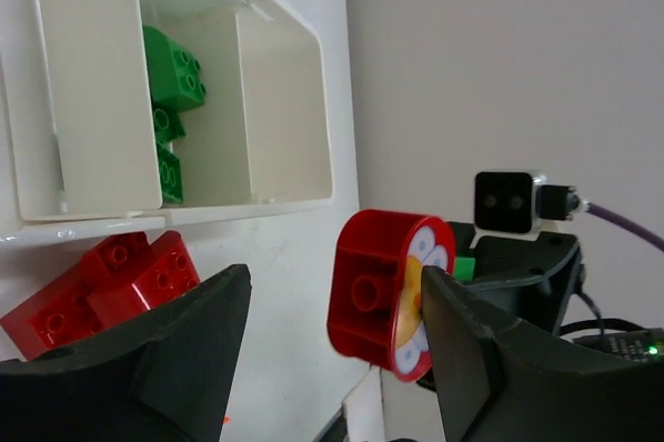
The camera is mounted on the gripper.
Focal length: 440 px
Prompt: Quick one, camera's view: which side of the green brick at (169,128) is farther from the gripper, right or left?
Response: left

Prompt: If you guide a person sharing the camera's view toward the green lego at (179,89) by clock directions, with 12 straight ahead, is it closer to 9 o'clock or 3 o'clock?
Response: 9 o'clock

